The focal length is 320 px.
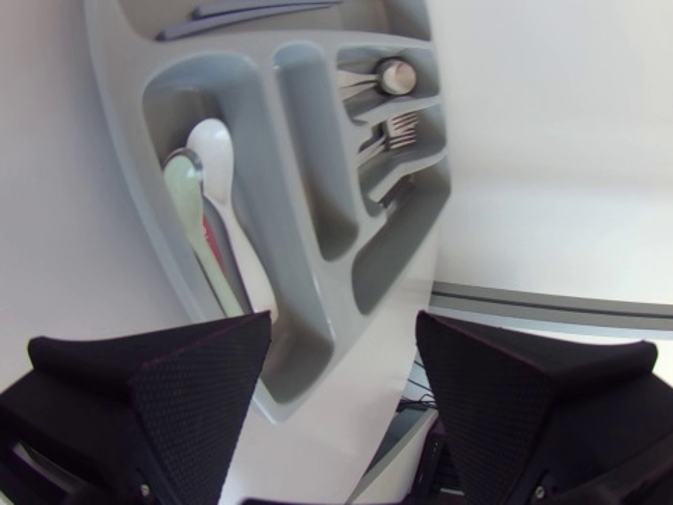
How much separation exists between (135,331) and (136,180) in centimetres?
7.3

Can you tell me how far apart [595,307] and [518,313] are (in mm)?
160

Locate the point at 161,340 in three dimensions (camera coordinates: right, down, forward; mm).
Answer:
(-40, 21, 64)

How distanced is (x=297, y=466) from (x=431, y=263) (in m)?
0.414

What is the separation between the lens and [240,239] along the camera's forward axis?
0.567 ft

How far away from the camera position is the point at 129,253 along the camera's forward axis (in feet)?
0.398

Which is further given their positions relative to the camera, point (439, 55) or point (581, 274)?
point (581, 274)

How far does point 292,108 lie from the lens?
0.577 ft

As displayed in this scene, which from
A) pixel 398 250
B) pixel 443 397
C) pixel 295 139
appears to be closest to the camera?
pixel 443 397

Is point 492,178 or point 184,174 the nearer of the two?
point 184,174

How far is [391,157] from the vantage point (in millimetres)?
322

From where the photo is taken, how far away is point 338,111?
0.566ft

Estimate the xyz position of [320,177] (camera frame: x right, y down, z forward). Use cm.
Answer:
(-1.0, -4.7, 19.6)

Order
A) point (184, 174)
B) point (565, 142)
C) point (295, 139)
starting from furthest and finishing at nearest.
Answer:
point (565, 142) → point (295, 139) → point (184, 174)

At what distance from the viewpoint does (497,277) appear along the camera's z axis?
2.554 ft

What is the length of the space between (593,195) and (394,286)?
591mm

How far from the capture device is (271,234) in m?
0.171

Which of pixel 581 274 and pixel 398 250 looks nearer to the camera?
pixel 398 250

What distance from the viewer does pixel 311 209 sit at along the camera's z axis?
205mm

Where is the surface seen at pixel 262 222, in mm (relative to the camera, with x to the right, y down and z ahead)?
(-40, -16, 168)

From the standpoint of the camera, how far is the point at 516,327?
0.508 metres

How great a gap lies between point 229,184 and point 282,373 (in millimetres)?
118

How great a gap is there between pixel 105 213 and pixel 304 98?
0.407 ft
